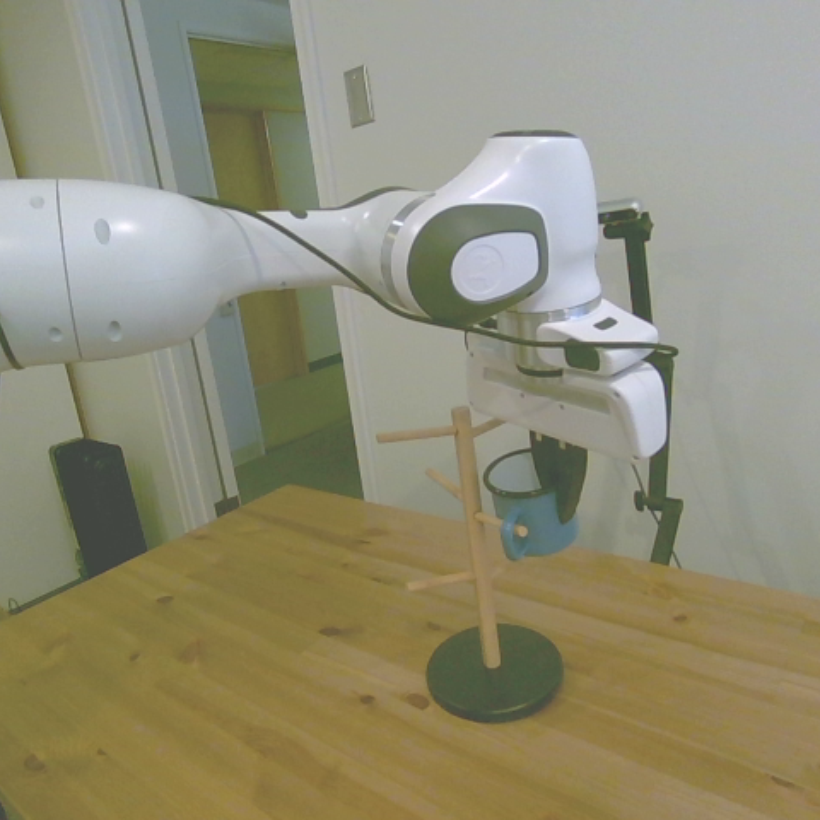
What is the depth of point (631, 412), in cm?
50.7
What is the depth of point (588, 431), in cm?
55.5
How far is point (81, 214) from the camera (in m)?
0.37
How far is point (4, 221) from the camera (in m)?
0.36
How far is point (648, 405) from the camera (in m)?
0.51
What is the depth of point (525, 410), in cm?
60.8
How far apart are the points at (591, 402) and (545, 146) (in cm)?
20.1
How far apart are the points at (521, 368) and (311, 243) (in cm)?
20.4
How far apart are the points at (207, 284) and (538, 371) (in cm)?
28.0
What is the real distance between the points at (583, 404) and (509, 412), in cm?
9.0
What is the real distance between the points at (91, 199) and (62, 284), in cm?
5.2
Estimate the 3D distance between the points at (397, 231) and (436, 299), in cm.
6.1
